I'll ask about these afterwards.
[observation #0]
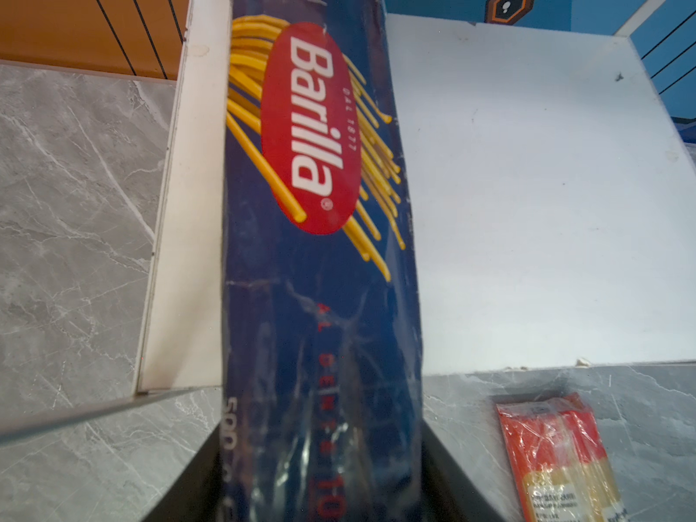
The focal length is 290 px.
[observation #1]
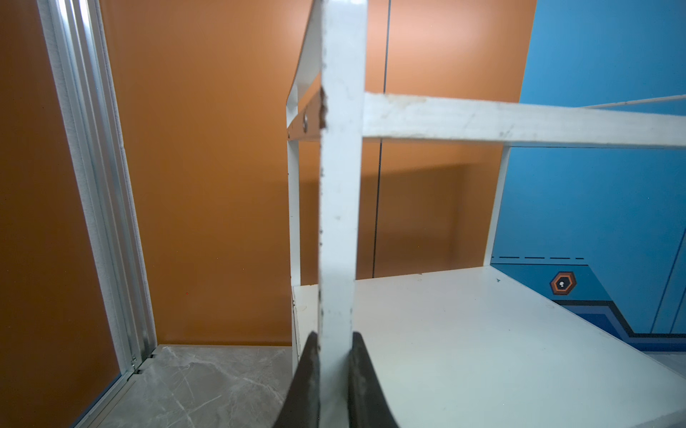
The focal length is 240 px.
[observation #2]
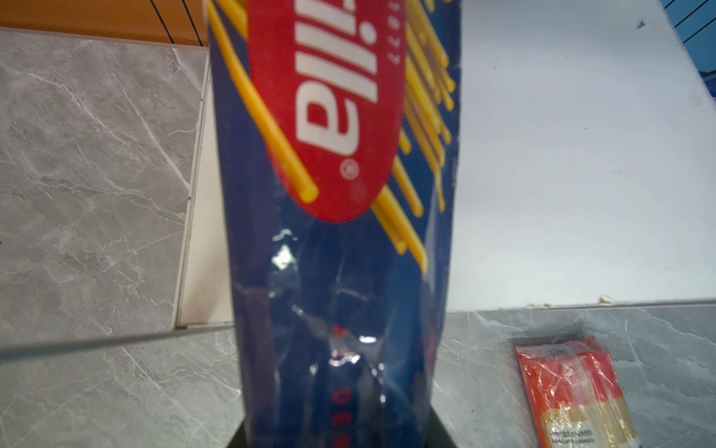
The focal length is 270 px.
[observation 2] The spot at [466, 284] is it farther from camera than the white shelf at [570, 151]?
Nope
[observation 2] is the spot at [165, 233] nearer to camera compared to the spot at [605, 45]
Nope
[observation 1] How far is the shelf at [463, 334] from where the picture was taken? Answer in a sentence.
It's roughly 222 millimetres from the lens.
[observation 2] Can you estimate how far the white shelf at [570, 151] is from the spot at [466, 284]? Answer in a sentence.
It comes to 92 millimetres.
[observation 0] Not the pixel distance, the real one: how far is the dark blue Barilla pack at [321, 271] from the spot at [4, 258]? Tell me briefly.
approx 344 millimetres
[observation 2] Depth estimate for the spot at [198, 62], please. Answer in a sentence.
That's 323 millimetres.
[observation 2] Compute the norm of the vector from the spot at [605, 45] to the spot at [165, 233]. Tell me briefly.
Roughly 373 millimetres in a straight line.
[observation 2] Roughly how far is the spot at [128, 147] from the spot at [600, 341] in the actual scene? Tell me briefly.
Best guess: 536 millimetres.
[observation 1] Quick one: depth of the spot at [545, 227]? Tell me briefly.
405 millimetres, roughly.
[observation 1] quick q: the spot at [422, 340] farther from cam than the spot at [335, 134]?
Yep
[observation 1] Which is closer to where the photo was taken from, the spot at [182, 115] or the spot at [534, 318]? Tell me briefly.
The spot at [534, 318], it seems.
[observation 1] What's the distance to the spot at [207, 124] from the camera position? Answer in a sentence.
That's 364 millimetres.
